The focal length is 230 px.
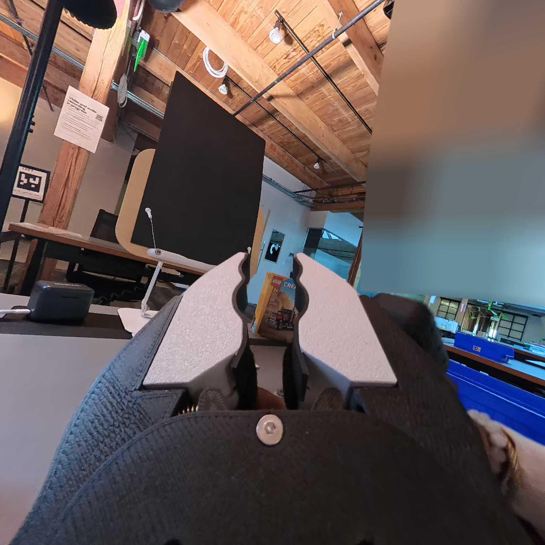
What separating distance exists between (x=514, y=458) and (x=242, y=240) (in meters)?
0.568

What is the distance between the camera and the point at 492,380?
1.722 feet

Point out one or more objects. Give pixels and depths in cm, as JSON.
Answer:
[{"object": "dark case", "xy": [60, 303], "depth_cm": 38.9}, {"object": "white stand", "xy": [134, 322], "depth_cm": 48.1}, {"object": "lego box", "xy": [275, 306], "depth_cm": 67.8}]

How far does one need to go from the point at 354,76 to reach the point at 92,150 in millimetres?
2952

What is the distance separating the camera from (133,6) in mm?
2091

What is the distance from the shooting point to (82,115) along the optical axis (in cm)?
194.9

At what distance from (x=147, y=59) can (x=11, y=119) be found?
2.919 meters

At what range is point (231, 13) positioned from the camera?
247.9 centimetres

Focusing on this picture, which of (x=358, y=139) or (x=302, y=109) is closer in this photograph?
(x=302, y=109)

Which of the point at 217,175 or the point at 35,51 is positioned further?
the point at 35,51

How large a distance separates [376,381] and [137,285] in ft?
5.824

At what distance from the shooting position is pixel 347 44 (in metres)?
2.117

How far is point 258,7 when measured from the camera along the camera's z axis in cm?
233.8

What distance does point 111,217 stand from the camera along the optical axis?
2.036 meters

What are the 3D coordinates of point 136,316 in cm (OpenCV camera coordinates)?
(-31.1, 9.9, 52.2)

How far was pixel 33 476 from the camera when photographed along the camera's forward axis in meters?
0.160

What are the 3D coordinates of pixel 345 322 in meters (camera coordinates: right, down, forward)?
(0.026, 0.018, 0.080)

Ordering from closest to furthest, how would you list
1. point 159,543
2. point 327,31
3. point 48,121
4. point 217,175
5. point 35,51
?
point 159,543 → point 217,175 → point 35,51 → point 327,31 → point 48,121
